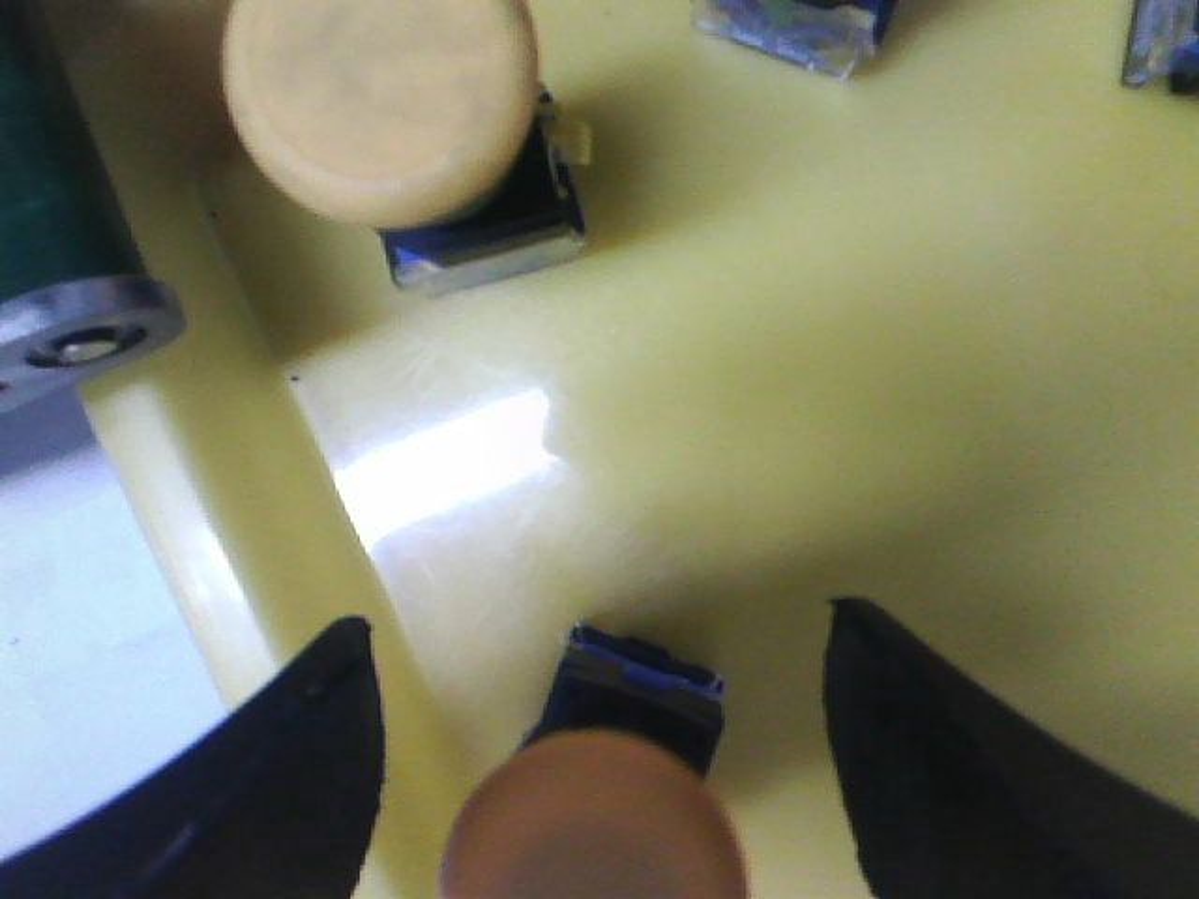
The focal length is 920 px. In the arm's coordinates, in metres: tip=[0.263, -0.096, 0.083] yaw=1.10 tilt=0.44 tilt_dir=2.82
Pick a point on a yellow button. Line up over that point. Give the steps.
Yellow button: pixel (384, 111)
Going straight down, the gripper lands at: (640, 613)
Gap right in the image ≈ -0.025 m
Gap up in the image ≈ 0.070 m
Image right, in the arm's axes = (cos(yaw), sin(yaw)) = (cos(1.10), sin(1.10)) = (0.454, 0.891)
Image up, in the arm's axes = (-sin(yaw), cos(yaw)) = (-0.891, 0.454)
Move = gap right × image right + gap up × image up = -0.025 × (0.454, 0.891) + 0.070 × (-0.891, 0.454) = (-0.074, 0.010) m
Target = tip + move = (0.263, -0.096) + (-0.074, 0.010) = (0.189, -0.086) m
Distance to move = √((-0.074)² + 0.010²) = 0.075 m
Lined up before the move (within 0.02 m)? 0.075 ≥ 0.02, so no
